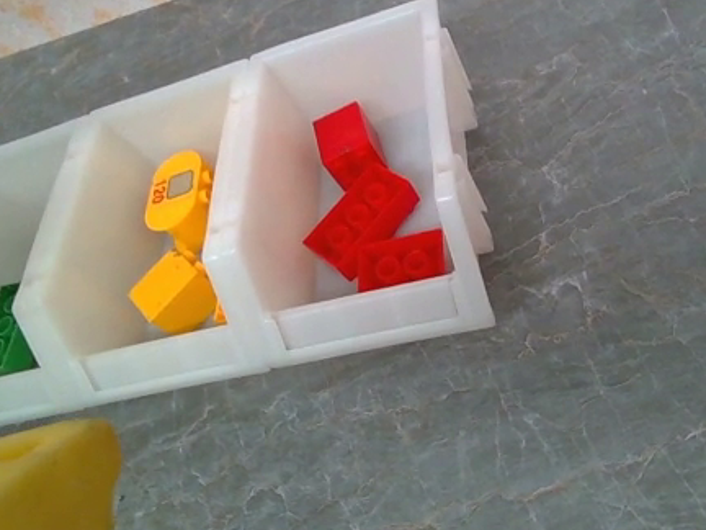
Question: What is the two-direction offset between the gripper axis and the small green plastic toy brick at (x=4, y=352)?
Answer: 28.1 cm left, then 18.6 cm down

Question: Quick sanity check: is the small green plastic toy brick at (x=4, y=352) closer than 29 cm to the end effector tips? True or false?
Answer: False

